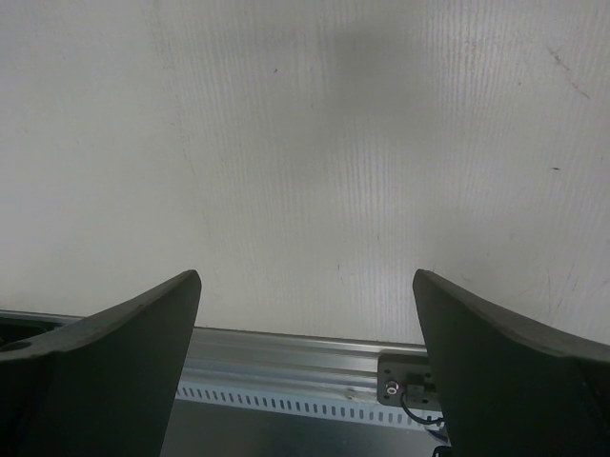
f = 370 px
Please report the distance between the lens and point x=431, y=168. Give it in cm. Reply in plain English.
Answer: The camera depth at point x=431, y=168 is 28 centimetres.
Next, the distance between point x=45, y=353 and point x=431, y=168. Give it in cm. Reply in plain English.
Answer: The distance separating point x=45, y=353 and point x=431, y=168 is roughly 27 centimetres.
Need depth of point x=283, y=262 from the camera. Give it in cm. Reply in plain English.
Answer: The z-distance from the camera to point x=283, y=262 is 35 centimetres.
Which of these is closer to the viewer: point x=274, y=411 or point x=45, y=353? Reply in plain English.
Answer: In the depth comparison of point x=274, y=411 and point x=45, y=353, the closer one is point x=45, y=353.
Is point x=26, y=436 more than 13 centimetres from where the picture was taken? Yes or no?
Answer: no
How far is point x=26, y=436 away from point x=274, y=411 (cm)? Reply in plain English.
Answer: Straight-line distance, point x=26, y=436 to point x=274, y=411: 44 centimetres.
I want to know how far point x=472, y=200 is from the camera. Give it in cm. Reply in plain English.
Answer: The distance from the camera to point x=472, y=200 is 29 centimetres.
i need the depth for point x=322, y=106
Give it in cm. Reply in plain English.
Answer: Point x=322, y=106 lies at roughly 27 centimetres from the camera.
